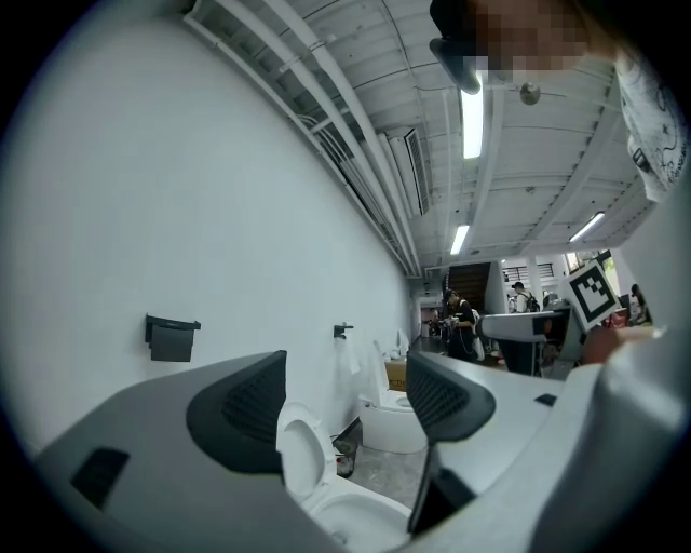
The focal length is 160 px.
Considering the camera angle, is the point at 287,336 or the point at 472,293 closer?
the point at 287,336

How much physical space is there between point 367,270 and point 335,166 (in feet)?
4.021

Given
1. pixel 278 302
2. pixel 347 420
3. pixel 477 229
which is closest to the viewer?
pixel 278 302

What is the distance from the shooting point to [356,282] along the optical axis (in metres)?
1.722

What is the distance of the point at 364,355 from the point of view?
172.4 cm

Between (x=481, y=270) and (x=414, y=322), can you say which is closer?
(x=481, y=270)

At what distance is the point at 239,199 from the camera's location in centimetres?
66.2

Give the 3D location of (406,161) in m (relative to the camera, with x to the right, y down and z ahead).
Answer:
(0.594, -1.147, 1.376)

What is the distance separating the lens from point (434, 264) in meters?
4.178

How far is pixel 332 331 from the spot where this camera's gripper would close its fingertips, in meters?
1.195

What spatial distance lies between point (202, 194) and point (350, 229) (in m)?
1.378

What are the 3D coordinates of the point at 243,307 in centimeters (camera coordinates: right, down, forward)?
(-46.2, 13.7, 65.7)

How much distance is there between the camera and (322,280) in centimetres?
119.9

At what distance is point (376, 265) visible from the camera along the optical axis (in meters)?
2.379

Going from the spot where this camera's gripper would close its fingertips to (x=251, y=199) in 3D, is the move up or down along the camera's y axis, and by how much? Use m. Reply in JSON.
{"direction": "up", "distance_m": 0.449}

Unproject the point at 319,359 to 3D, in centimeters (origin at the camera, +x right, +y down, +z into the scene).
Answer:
(-19.2, 57.5, 106.0)

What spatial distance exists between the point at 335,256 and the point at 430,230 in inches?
94.07

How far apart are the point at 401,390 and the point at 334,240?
1770mm

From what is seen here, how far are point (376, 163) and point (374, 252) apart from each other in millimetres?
1201

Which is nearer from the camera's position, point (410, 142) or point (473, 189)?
point (410, 142)

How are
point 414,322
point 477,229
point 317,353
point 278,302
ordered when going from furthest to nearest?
point 414,322 > point 477,229 > point 317,353 > point 278,302

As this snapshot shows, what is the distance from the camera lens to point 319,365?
3.433 feet

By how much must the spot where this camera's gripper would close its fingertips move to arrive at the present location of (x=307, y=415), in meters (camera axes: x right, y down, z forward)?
(-0.169, 0.514, 0.431)

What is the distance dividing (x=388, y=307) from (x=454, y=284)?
10.196 feet

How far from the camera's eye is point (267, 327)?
2.461ft

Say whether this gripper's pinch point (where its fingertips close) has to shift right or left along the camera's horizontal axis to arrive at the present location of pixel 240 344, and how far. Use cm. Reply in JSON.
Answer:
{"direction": "left", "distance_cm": 47.4}

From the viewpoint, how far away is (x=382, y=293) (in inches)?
98.88
